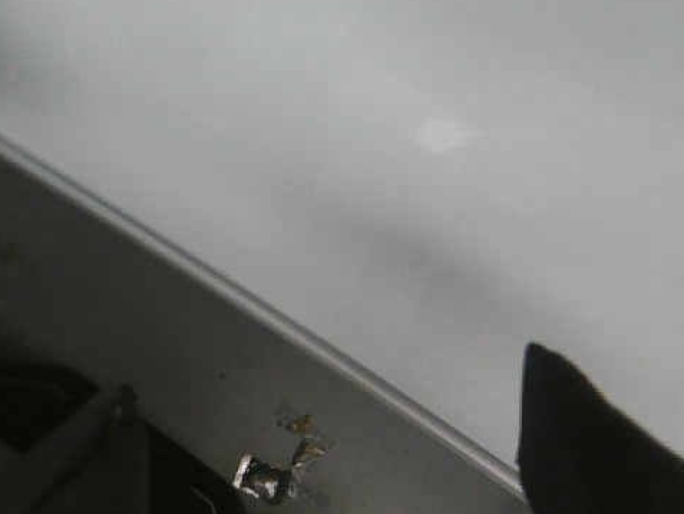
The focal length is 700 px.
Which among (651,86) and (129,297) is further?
(129,297)

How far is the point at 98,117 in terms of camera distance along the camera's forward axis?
0.38m

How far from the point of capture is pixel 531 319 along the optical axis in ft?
1.08

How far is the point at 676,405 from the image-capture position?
1.045ft

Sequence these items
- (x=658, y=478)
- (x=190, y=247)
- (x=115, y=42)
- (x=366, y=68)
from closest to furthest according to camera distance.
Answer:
(x=658, y=478) → (x=366, y=68) → (x=115, y=42) → (x=190, y=247)

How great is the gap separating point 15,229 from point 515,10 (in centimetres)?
107.9

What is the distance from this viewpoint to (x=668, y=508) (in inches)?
2.98

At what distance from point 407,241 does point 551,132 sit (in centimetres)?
9.2

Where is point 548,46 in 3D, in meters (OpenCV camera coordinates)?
(0.072, -0.073, 0.247)

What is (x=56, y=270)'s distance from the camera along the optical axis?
113.4 centimetres

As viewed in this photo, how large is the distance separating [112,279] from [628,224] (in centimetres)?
98.4

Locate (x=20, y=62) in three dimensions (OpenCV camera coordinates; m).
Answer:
(-0.176, -0.106, 0.383)

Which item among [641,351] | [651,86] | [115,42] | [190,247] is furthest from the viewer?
[190,247]

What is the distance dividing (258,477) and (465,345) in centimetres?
79.4

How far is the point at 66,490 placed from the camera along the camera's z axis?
3.31 inches

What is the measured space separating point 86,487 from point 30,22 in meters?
0.33

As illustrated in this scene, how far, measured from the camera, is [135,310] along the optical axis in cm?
112.4

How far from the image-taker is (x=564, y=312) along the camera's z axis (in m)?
0.32

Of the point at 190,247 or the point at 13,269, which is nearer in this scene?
the point at 190,247

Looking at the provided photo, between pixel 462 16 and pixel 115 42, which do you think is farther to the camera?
pixel 115 42

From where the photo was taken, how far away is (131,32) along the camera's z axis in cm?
33.2

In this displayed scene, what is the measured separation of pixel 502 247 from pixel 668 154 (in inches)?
3.18

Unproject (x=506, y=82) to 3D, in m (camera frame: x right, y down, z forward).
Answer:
(0.061, -0.065, 0.262)
